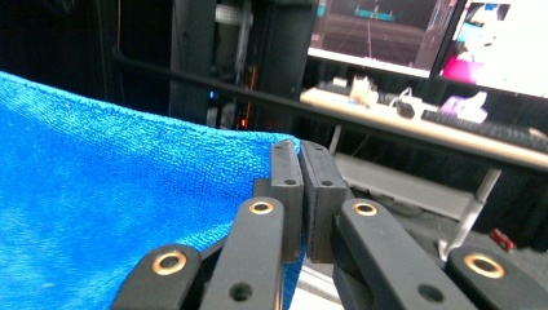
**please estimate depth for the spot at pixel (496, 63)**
It's roughly 1151mm from the lens.

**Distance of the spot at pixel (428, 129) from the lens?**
Estimated at 963mm.

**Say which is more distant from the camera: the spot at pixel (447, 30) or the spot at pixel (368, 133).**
The spot at pixel (447, 30) is further away.

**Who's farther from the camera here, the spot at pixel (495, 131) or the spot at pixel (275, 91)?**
Looks like the spot at pixel (275, 91).

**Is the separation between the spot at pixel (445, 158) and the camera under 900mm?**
No

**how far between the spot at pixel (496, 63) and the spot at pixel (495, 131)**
Best guess: 330mm.

